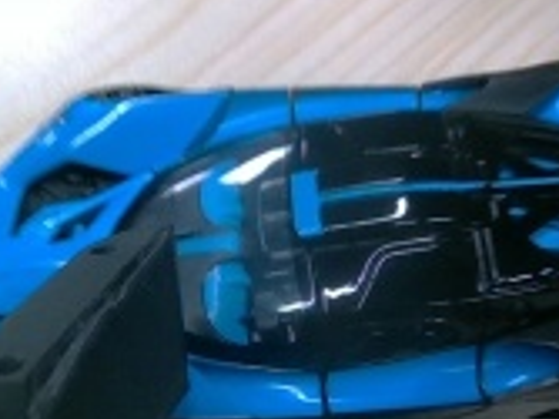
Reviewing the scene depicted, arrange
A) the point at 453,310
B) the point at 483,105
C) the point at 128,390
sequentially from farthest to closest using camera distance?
the point at 483,105 → the point at 453,310 → the point at 128,390

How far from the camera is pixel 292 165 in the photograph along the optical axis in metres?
0.119

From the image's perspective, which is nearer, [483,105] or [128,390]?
[128,390]

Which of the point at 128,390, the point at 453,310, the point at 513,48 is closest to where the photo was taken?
the point at 128,390

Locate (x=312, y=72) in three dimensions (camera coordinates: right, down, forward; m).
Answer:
(0.008, -0.032, 0.170)

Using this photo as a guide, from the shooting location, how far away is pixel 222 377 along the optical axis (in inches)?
4.40

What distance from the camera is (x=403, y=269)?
4.29 inches

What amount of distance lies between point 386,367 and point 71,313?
0.051 meters

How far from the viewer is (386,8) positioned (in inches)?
7.06

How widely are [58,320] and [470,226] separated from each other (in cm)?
6.2

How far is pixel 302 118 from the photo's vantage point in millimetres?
134

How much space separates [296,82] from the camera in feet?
0.552

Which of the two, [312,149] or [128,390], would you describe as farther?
[312,149]

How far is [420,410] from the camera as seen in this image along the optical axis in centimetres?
10.9

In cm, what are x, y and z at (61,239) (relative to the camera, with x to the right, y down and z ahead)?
(-3.5, 0.5, 12.6)

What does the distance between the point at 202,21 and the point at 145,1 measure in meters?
0.015

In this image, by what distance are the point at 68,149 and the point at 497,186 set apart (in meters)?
0.074

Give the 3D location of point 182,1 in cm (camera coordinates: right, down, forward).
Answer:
(-2.3, -5.0, 18.0)

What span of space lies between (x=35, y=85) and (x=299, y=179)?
8.1 centimetres

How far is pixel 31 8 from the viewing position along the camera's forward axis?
17.9cm

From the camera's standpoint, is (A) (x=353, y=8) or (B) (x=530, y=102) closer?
(B) (x=530, y=102)

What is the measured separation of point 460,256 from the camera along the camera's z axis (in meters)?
0.109

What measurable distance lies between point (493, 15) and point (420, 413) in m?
0.111
